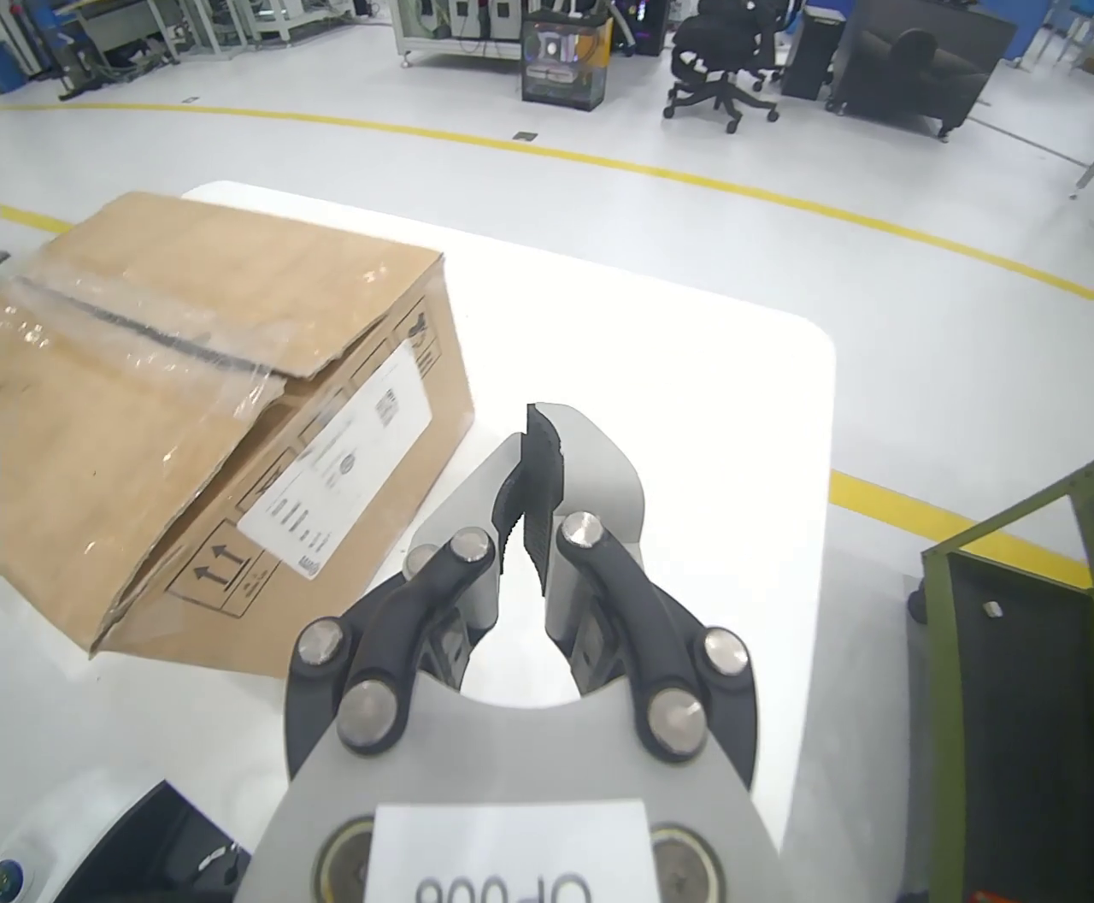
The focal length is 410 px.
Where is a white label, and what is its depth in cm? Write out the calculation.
Pixel: (336, 464)
Edge pixels: (272, 554), (423, 386)
Apparent span = sqrt((423 - 272)^2 + (554 - 386)^2) = 226 px
Actual span: about 12.9 cm
Distance = focal length * actual span / apparent span = 410 * 12.9 / 226 = 23.4 cm
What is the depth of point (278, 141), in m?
2.234
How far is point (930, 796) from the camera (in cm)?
63.9
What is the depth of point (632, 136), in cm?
216.8
